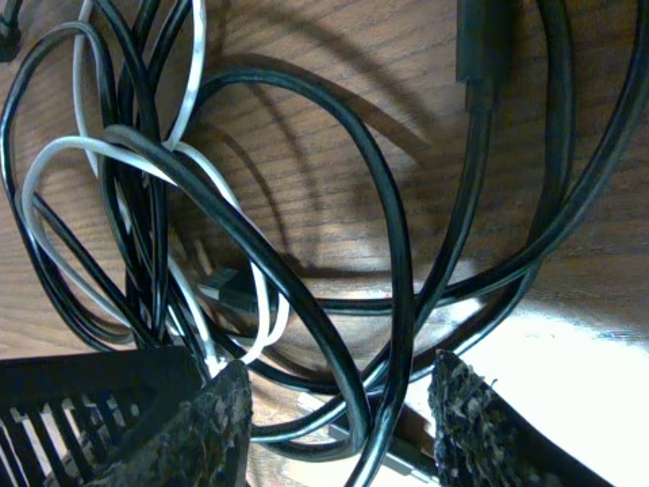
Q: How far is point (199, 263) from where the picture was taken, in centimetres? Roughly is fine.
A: 16 centimetres
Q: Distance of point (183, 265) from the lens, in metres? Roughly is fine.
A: 0.16 metres
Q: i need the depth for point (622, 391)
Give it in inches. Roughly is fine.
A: 4 inches
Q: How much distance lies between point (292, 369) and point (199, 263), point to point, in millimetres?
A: 51 millimetres
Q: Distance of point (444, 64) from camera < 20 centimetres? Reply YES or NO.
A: YES
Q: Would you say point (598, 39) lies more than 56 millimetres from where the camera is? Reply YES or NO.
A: YES
